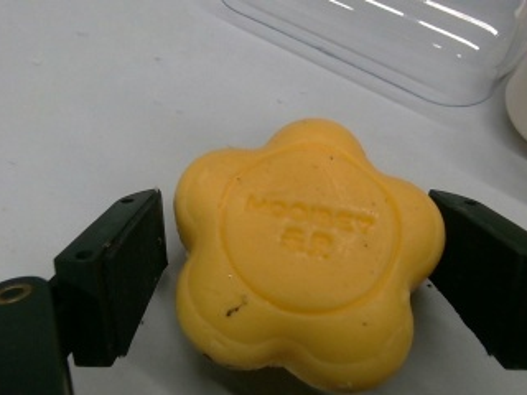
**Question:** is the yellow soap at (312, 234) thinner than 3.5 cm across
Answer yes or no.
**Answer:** No

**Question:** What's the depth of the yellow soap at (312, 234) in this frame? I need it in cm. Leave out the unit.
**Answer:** 7.4

